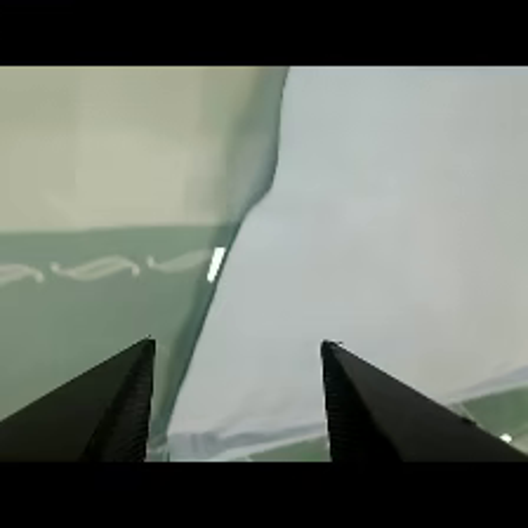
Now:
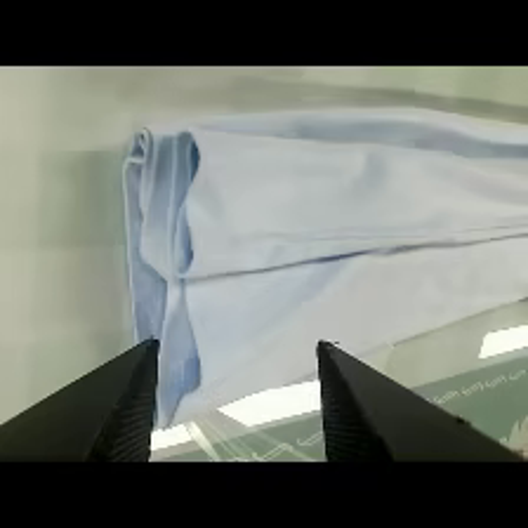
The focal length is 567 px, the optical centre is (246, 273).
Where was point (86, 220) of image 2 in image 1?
out of view
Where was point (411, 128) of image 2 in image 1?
out of view
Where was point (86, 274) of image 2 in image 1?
out of view
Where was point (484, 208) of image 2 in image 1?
out of view
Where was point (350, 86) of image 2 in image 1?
out of view
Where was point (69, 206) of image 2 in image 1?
out of view
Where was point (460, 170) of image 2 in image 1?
out of view
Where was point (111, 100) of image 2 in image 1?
out of view
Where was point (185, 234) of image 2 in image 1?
out of view
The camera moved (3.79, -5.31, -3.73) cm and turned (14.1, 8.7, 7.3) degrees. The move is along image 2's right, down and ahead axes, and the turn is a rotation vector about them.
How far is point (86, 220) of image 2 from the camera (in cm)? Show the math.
Match in image 1: out of view, so can't triangulate
Depth ≈ 22.7 cm
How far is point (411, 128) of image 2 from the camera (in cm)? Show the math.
Match in image 1: out of view, so can't triangulate
Depth ≈ 31.6 cm
